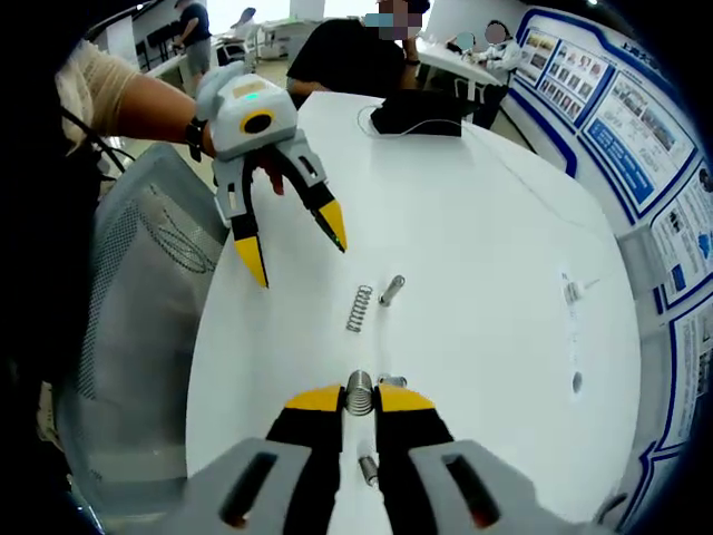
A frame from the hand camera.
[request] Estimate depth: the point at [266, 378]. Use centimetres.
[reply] 22.0 cm
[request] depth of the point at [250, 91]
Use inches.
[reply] 4.7 in
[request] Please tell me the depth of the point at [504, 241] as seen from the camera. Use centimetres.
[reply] 34.6 cm
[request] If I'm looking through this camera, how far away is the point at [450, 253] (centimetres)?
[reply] 31.6 cm
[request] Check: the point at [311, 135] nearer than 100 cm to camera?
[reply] Yes
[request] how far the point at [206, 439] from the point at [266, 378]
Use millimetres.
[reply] 117 mm
